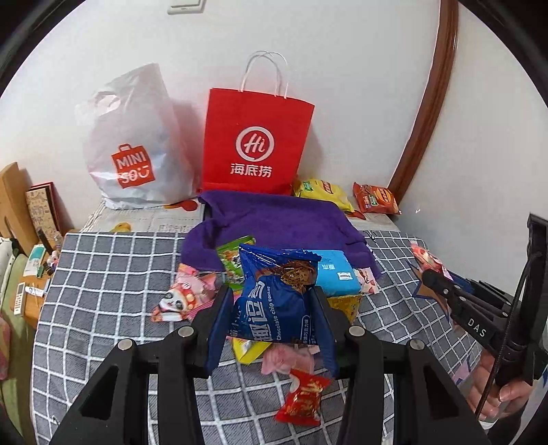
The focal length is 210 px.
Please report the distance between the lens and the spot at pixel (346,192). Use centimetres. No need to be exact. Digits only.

72

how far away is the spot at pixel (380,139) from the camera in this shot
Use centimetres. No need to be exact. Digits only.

59

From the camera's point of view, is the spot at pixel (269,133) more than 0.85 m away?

No

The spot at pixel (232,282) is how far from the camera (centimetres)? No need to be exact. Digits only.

30

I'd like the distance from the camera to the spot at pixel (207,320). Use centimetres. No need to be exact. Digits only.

8

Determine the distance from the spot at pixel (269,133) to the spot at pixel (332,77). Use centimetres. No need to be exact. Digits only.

26

